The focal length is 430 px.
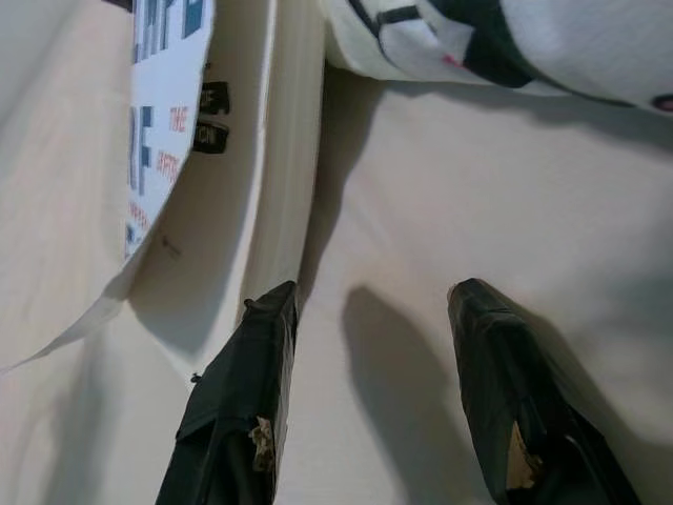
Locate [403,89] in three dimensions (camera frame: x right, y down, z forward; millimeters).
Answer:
(21, -49, 131)

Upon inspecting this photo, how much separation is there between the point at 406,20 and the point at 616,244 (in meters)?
0.06

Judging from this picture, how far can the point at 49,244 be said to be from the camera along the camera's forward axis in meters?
0.33

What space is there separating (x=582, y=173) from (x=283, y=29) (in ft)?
0.27

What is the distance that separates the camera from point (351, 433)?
0.374 ft

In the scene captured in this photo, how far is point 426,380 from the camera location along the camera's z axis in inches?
4.14

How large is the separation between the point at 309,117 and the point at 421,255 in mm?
51

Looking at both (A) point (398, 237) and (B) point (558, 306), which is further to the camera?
(A) point (398, 237)

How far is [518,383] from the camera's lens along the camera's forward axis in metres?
0.07

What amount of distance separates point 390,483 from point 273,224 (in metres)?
0.07

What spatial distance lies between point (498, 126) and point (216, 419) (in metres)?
0.09

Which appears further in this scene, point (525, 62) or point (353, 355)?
point (353, 355)

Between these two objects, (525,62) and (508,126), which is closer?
(525,62)

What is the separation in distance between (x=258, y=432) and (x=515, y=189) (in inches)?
3.07

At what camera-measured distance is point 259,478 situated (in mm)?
62

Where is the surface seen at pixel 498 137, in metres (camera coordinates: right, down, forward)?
(0.041, -0.028, 0.106)

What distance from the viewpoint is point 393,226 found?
0.13 metres

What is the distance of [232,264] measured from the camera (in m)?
0.12

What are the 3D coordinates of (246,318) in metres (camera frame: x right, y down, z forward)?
(-0.018, 0.014, 0.086)

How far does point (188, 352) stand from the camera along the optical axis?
0.14 m

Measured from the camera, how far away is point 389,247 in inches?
4.91
